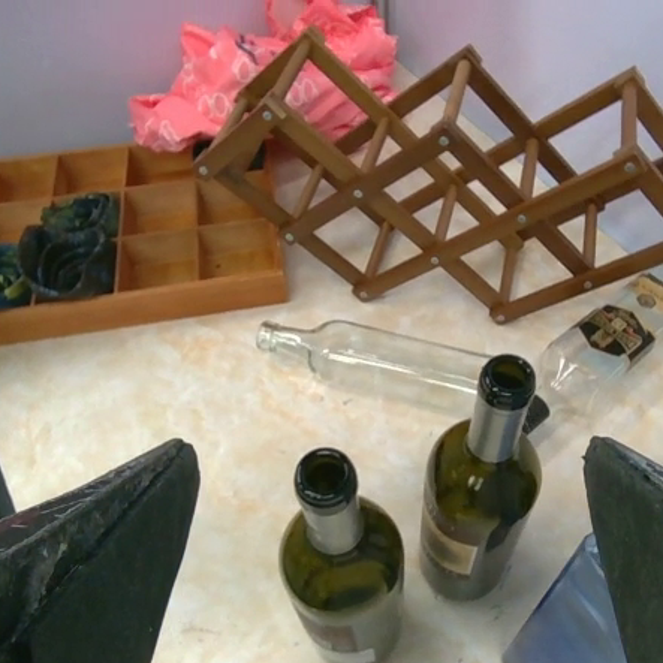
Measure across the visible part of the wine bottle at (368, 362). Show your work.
Physical span ~ 6.8 cm
Edge pixels: (361, 393), (377, 329)
Span in pixels = sqrt((377 - 361)**2 + (393 - 329)**2) = 66 px
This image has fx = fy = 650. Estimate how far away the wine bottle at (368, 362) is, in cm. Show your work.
Depth = focal length * physical span / span in pixels = 650 * 6.8 / 66 = 67.0 cm
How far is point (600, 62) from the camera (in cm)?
71.1
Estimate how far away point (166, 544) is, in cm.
12.7
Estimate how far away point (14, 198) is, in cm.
79.7
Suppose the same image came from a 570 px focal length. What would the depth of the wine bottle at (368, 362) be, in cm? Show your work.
Depth = focal length * physical span / span in pixels = 570 * 6.8 / 66 = 58.7 cm
